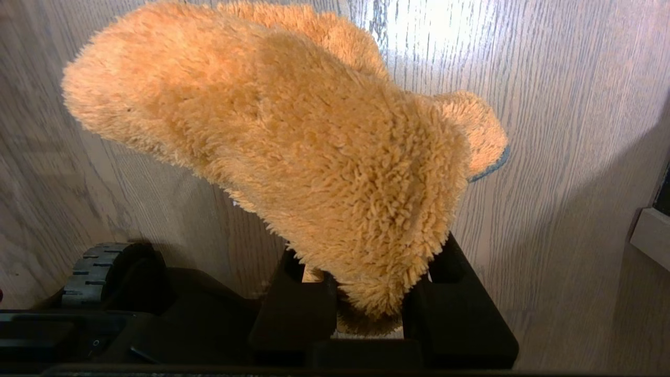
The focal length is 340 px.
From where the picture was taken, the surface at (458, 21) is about 38cm away.
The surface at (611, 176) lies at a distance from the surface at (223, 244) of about 58cm.
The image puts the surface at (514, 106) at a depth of 42cm.
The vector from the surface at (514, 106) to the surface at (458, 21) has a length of 13cm.
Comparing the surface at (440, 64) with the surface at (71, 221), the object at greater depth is the surface at (71, 221).
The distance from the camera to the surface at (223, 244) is 53cm.
